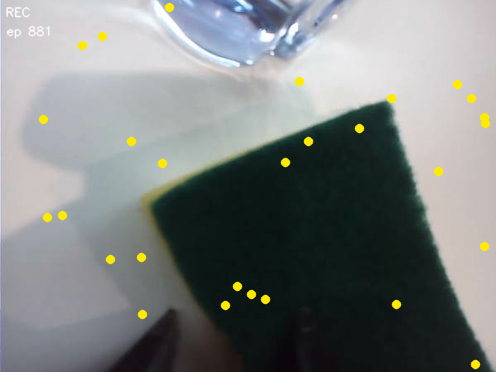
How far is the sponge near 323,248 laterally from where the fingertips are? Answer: 24 mm right
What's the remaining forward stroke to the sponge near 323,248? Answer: 24 mm
